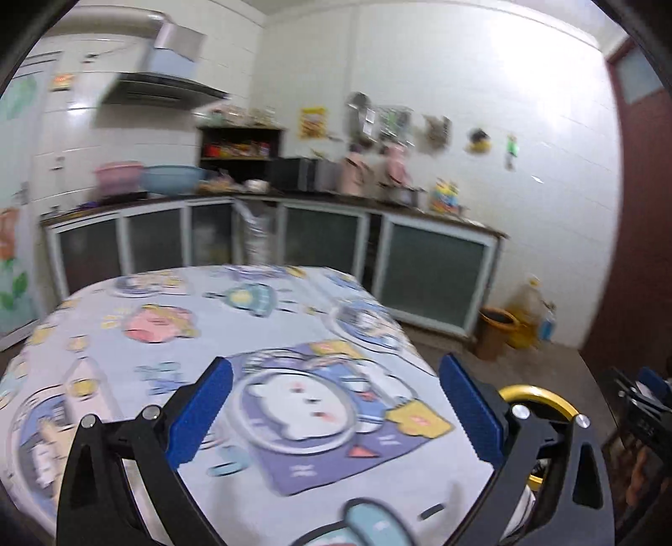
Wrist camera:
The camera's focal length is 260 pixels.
Input: Depth reading at the spot at pixel <222, 184>? A rough figure will do.
Output: 1.7 meters
Input: depth from camera for the spot at pixel <546, 219>
A rough figure will do.
Output: 1.3 meters
Input: Which of these is closer to the viewer: the spot at pixel <286, 125> or the spot at pixel <382, 71>?
Output: the spot at pixel <382, 71>
